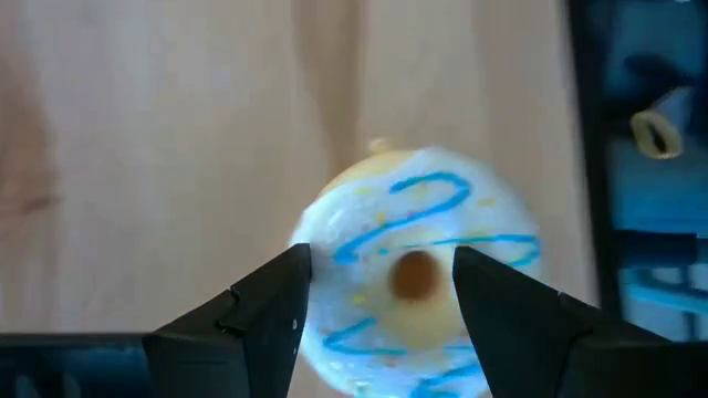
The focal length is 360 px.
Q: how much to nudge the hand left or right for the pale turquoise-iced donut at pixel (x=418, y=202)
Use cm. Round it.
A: Right by 1 centimeter.
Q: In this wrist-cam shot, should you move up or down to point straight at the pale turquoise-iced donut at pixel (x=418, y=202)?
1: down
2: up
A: 2
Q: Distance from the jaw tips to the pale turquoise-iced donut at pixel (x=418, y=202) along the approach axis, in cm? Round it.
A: 1 centimeter.
